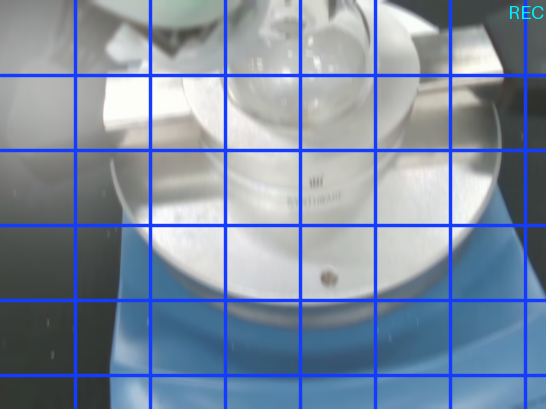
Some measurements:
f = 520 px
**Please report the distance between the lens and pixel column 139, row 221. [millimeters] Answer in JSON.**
{"value_mm": 177}

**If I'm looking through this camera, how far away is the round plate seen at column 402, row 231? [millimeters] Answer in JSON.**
{"value_mm": 173}

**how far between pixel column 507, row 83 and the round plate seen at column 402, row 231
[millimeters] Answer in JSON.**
{"value_mm": 60}

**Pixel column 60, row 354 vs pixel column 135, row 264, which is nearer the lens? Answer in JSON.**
{"value": "pixel column 135, row 264"}

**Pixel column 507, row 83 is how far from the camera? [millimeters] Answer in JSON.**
{"value_mm": 173}

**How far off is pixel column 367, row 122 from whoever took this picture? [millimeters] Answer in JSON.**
{"value_mm": 163}

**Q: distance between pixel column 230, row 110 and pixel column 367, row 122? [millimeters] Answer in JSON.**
{"value_mm": 44}

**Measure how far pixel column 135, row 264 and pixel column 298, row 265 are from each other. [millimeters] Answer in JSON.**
{"value_mm": 75}

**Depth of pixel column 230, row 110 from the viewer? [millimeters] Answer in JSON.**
{"value_mm": 167}

